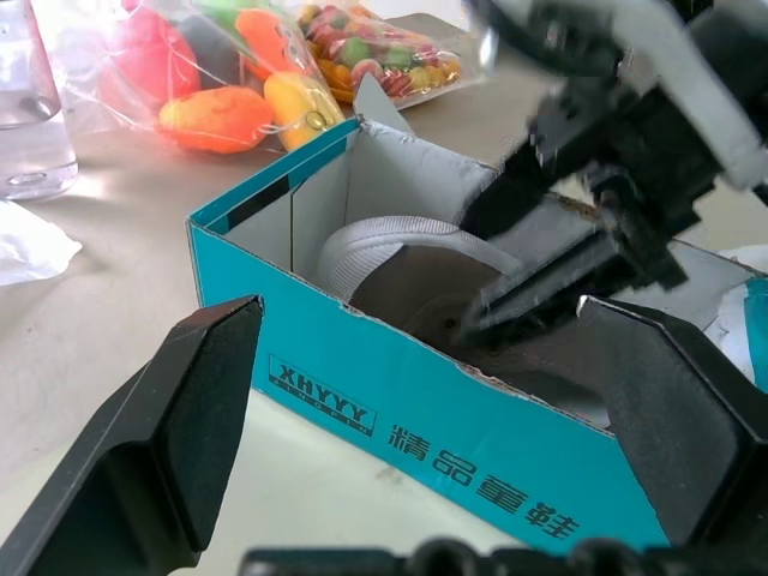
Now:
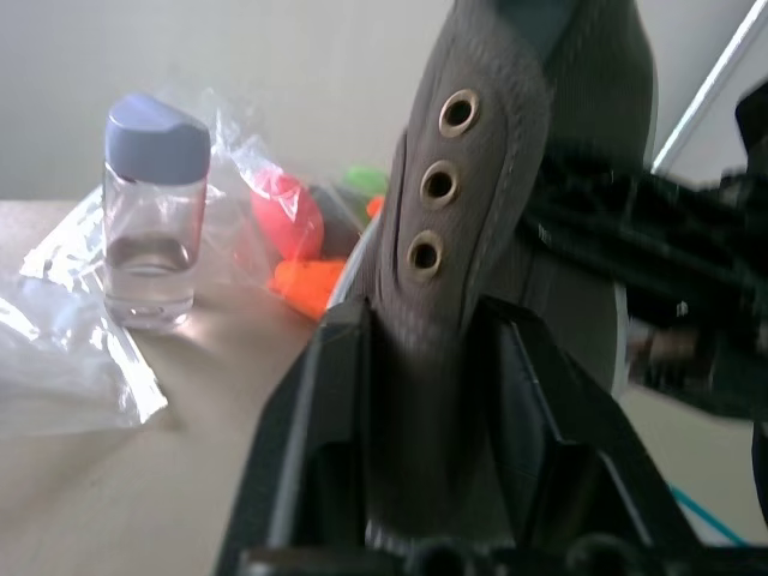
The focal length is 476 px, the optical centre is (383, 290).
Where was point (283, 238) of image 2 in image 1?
[151, 72]
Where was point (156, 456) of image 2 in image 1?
[88, 295]
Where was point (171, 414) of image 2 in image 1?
[90, 260]
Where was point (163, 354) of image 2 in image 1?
[64, 214]
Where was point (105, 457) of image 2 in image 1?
[34, 307]
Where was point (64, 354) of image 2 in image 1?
out of view
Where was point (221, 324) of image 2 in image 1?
[117, 178]
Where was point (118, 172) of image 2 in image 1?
out of view
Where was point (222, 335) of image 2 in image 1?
[122, 186]
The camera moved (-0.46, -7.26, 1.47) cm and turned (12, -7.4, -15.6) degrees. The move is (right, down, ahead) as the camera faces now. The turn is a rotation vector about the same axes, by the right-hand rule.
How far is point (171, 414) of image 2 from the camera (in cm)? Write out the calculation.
Same point in image 1: (90, 260)
Lens distortion: small
Without the rotation = (90, 260) rotated by (-12, 7.4, 15.6) degrees = (174, 293)
Parallax in y = 293 - 414 = -121 px
Pixels from centre = 293 - 290 = 3 px
Depth = (focal length * move down - pixels from centre * move ahead) / parallax = (476 * (-7.26) - 3 * 1.47) / (-121) = (-3455.76 - 4.41) / (-121) = -3460.17 / (-121) = 28.6 cm
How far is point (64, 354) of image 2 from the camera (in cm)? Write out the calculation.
Same point in image 1: out of view, so can't triangulate
Depth by eye ≈ 27.5 cm
